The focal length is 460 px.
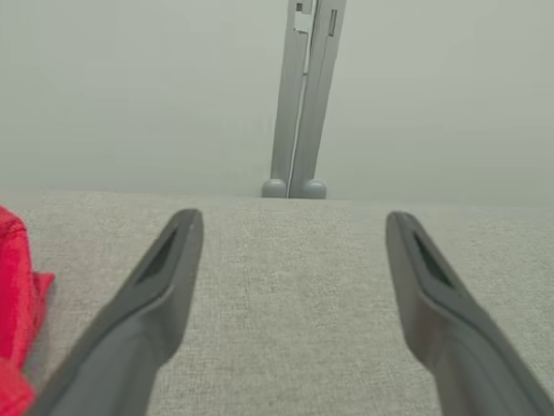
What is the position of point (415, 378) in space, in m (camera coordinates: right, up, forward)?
(0.075, -0.092, 0.247)

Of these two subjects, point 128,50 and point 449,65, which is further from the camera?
point 449,65

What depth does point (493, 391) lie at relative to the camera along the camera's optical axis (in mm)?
66

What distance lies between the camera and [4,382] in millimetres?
178

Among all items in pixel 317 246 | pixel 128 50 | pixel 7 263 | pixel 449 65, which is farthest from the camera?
pixel 449 65

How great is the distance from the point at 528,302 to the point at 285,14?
477mm

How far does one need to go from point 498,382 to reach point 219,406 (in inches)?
7.07

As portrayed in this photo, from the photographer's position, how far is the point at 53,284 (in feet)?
0.93

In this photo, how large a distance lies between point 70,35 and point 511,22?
0.62 meters

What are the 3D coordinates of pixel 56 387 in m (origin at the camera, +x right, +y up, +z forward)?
(-0.031, -0.026, 0.065)

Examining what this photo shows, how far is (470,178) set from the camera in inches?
30.82

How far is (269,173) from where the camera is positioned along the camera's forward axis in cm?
73.6

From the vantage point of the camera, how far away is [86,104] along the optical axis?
0.64m

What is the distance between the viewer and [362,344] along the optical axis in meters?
0.26

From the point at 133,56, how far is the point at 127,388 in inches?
24.58

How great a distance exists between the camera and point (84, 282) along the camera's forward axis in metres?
0.29

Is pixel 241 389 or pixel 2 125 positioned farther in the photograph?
pixel 2 125

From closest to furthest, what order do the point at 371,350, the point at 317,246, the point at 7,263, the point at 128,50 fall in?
the point at 7,263 → the point at 371,350 → the point at 317,246 → the point at 128,50

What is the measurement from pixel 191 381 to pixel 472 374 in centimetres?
18.7

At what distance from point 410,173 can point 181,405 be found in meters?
0.63

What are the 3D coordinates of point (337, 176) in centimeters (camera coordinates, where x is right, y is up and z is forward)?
(10.0, 5.2, 75.4)

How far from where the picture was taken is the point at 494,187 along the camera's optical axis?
2.613ft

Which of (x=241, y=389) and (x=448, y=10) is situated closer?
(x=241, y=389)
